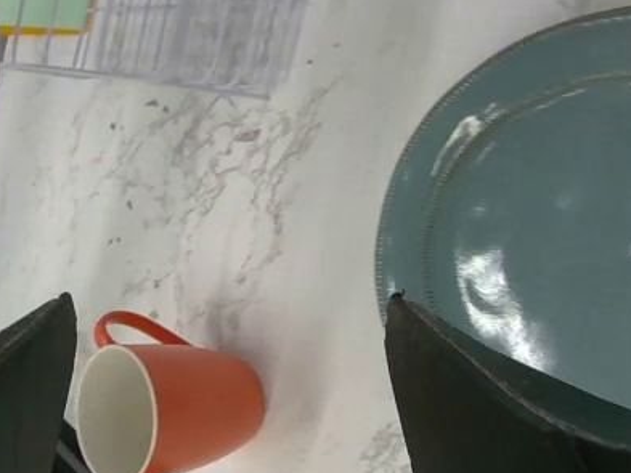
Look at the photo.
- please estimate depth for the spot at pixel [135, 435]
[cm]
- It's 39.6 cm away.
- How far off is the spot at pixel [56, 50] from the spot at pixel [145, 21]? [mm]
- 166 mm or so.
